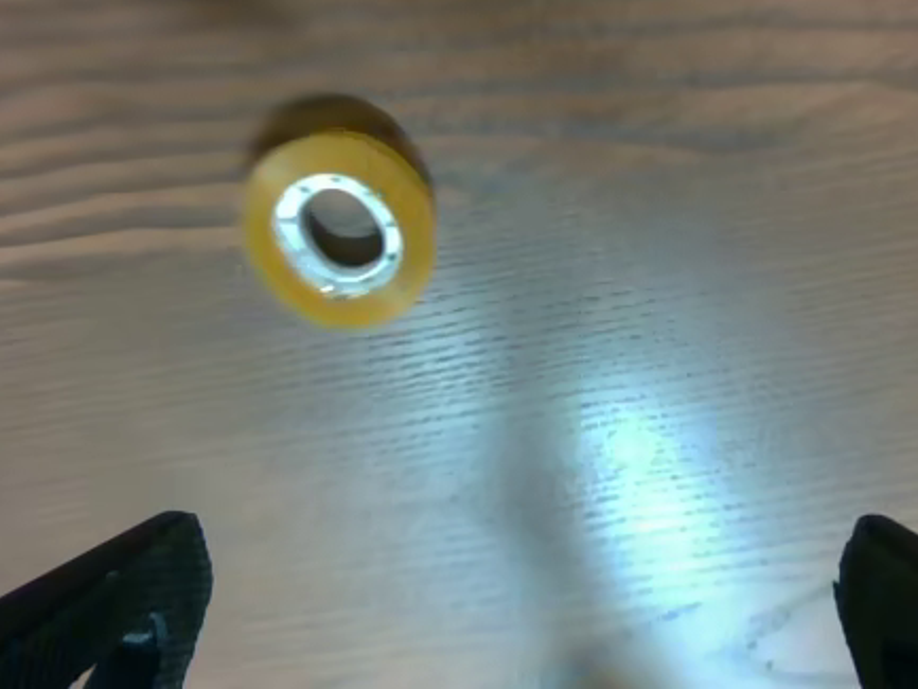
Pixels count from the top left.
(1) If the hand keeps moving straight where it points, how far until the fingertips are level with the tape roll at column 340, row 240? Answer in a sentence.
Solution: Moving straight along its axis, the tool tip reaches the level of the tape roll at column 340, row 240 after 12.9 cm.
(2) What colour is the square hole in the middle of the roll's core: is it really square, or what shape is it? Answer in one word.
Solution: Round
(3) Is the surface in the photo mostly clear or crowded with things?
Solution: Mostly clear
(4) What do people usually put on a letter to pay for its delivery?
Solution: A postage stamp
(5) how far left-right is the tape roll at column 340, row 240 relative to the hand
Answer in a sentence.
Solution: Centering the tool tip on the tape roll at column 340, row 240 calls for a sideways translation of 5.4 cm to the left.
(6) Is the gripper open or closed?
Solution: Open
